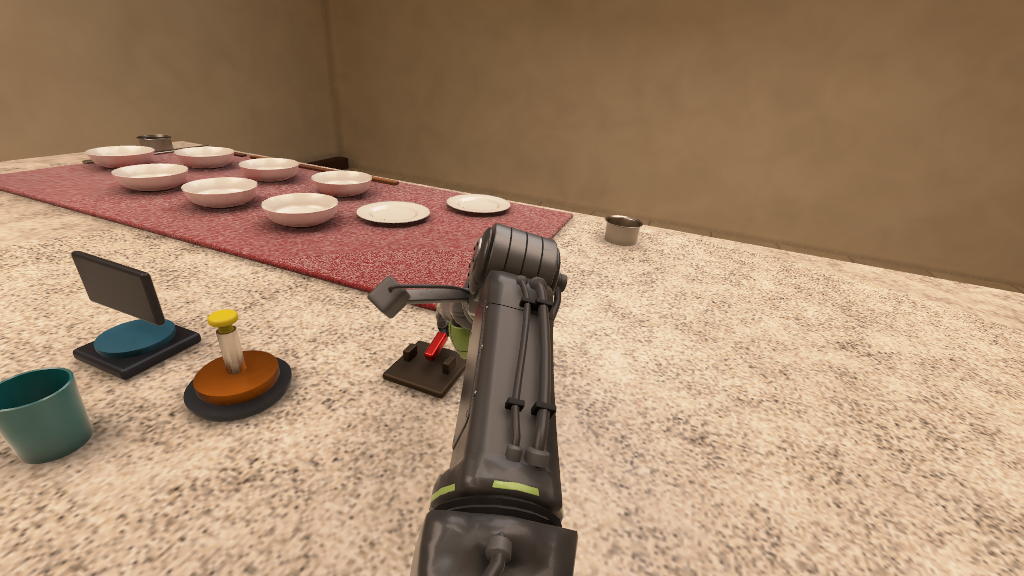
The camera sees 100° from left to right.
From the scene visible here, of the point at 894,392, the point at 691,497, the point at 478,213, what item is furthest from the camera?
the point at 478,213

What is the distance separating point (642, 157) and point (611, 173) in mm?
341

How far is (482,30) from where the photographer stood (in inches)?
174.11

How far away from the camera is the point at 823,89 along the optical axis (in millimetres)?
3623

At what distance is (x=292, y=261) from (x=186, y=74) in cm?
411.8

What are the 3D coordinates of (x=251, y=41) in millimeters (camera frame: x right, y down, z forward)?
(-2544, -2407, 4243)

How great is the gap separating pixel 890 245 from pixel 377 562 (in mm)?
4985

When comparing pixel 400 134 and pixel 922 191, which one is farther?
pixel 400 134

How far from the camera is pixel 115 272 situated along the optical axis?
573 millimetres

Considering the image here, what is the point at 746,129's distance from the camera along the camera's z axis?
393.3cm

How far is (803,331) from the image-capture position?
0.845 metres

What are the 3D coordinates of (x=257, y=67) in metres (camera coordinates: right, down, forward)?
(-2.554, -2.213, 4.361)

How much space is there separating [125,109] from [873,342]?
479.6 cm

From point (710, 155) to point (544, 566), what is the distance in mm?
4569

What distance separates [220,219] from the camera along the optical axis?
1.109m

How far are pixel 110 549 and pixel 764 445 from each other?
716mm

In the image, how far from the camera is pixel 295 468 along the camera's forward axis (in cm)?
48.4

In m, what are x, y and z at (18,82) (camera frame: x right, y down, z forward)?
(-3.244, -1.351, 2.856)

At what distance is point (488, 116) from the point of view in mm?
4756

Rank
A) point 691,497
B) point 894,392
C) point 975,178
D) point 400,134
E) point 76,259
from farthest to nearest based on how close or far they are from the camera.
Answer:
point 400,134 → point 975,178 → point 894,392 → point 76,259 → point 691,497

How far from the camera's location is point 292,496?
1.488 ft

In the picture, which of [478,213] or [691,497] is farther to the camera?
[478,213]

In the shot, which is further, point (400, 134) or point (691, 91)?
point (400, 134)
